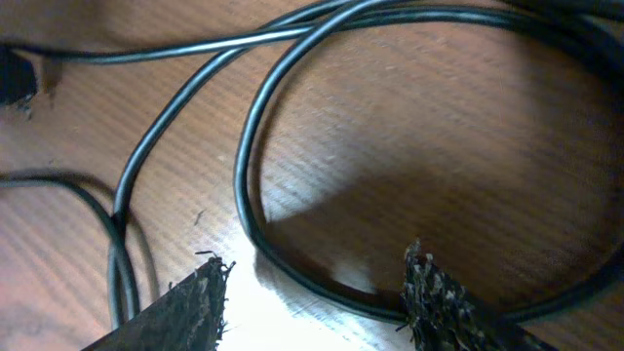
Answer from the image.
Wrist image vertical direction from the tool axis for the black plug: up
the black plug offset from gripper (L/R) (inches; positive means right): -4.3
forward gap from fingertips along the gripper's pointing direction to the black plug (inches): 2.0
